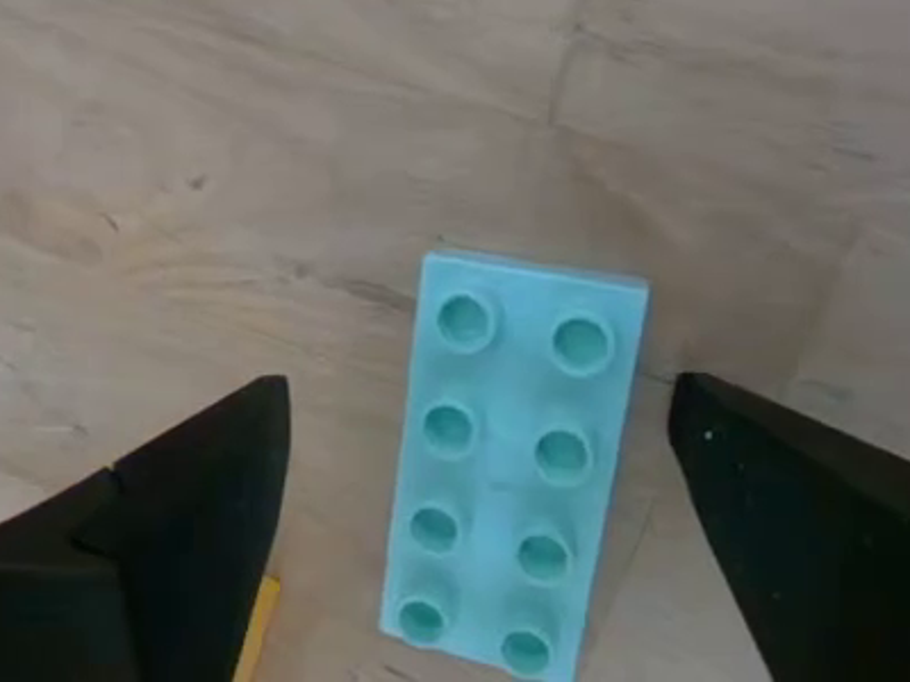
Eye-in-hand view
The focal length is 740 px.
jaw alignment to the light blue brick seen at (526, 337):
5mm to the right, then 14mm up
